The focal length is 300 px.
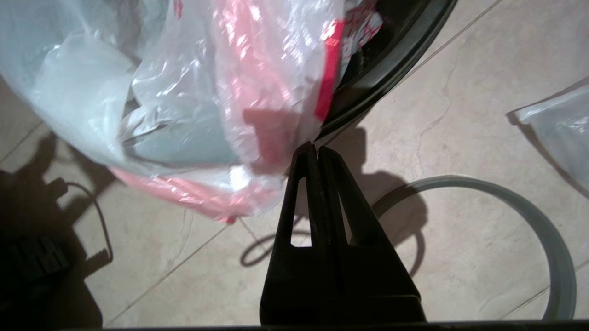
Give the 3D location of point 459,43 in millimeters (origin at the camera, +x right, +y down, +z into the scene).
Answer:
(201, -151, 364)

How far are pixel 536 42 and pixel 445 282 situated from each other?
31.0 centimetres

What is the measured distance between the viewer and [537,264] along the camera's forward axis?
0.353 meters

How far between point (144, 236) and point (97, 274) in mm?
98

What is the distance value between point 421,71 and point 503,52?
0.317 feet

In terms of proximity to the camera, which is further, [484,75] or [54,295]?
[54,295]

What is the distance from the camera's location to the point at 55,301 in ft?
1.492

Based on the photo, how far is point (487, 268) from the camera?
1.186 feet

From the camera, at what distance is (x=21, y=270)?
0.357 m

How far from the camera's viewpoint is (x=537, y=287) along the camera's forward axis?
0.353m

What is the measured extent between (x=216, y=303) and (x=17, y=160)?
1.262 ft

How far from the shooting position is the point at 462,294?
36.6 cm

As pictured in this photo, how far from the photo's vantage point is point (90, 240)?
445mm

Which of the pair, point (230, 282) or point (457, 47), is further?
point (230, 282)

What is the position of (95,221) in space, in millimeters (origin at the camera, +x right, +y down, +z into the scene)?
(-300, 82, 444)

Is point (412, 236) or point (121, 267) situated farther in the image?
point (121, 267)

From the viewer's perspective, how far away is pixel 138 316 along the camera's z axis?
434 millimetres

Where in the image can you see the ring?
[528, 216]
